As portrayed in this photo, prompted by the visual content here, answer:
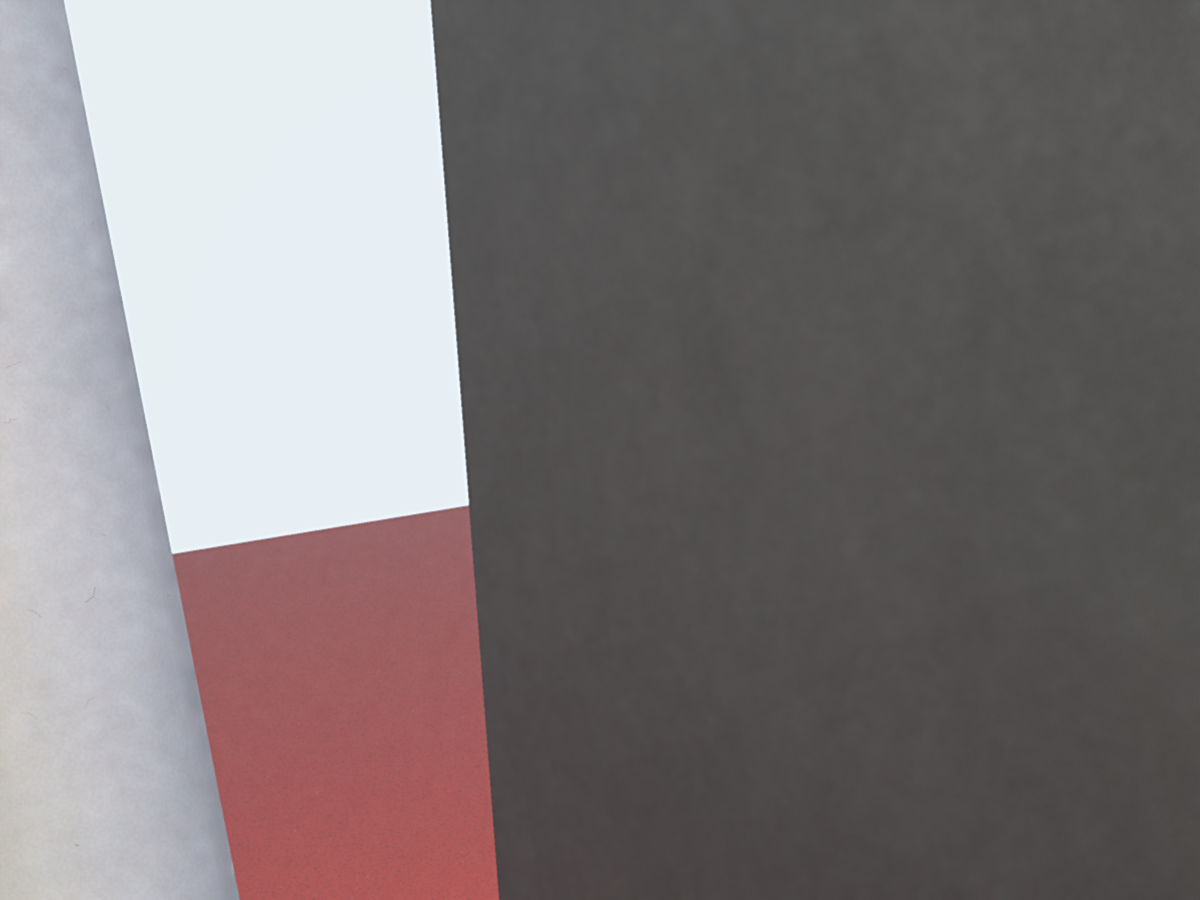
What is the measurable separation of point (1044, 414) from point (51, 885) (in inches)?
12.70

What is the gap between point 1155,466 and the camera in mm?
501

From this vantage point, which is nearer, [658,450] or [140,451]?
[140,451]

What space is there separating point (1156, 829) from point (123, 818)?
1.014ft

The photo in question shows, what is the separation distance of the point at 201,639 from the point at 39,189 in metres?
3.970

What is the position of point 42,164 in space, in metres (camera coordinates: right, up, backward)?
(-0.111, 0.057, -0.354)

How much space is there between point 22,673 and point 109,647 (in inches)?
0.68

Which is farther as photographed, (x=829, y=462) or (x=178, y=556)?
(x=178, y=556)

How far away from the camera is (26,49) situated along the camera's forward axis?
35.3 cm

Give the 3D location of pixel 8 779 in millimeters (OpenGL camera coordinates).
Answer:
(-119, -66, -355)

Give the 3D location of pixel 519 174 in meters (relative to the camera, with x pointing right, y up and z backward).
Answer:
(-0.039, 0.133, -0.852)

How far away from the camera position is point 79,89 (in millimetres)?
371

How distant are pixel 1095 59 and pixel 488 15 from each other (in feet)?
1.377

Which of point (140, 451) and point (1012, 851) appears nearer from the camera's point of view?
point (140, 451)

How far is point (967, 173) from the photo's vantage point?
0.557m

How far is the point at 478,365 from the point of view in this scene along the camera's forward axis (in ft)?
3.050

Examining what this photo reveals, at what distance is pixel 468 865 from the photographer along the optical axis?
2.812 m

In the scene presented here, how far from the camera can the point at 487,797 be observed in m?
3.094

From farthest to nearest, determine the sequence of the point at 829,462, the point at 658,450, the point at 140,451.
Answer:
the point at 658,450
the point at 829,462
the point at 140,451

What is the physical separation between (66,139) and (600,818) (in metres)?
0.577

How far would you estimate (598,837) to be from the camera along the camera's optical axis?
2.875 ft

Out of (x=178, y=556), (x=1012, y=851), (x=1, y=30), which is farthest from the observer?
(x=178, y=556)

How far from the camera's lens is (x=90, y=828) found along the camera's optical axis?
1.169 feet
